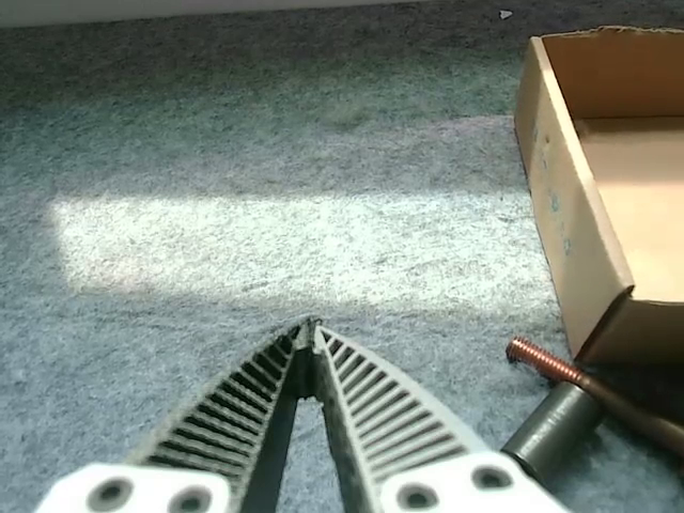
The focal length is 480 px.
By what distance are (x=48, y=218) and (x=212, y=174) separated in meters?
0.10

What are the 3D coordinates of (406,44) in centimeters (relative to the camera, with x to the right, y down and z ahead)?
(4.7, -15.3, 35.1)

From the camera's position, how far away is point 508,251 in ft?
0.74

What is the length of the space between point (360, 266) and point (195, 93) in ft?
0.65

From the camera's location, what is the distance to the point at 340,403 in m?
0.10

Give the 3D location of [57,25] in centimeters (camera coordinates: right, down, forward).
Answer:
(-25.8, -21.0, 43.7)

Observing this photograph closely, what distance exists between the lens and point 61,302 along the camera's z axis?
23.7cm

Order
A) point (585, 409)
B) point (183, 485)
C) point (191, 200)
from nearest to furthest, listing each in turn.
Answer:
point (183, 485) → point (585, 409) → point (191, 200)

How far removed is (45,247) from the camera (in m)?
0.26

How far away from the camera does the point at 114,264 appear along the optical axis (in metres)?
0.25

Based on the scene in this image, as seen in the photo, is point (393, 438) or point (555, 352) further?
point (555, 352)

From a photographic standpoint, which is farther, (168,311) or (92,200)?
(92,200)

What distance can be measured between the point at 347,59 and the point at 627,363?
0.27m

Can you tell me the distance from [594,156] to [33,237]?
0.31 m

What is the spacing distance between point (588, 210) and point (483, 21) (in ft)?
0.81

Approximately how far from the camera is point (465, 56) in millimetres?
333

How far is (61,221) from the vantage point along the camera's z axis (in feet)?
0.90

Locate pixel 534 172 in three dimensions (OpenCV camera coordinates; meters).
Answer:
(0.094, -0.041, 0.236)

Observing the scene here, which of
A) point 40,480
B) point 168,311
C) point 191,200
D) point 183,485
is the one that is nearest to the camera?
point 183,485

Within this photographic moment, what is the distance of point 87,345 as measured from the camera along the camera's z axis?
0.721ft

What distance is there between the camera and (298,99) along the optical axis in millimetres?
322

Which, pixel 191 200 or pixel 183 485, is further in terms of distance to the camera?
pixel 191 200

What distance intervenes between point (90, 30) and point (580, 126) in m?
0.41
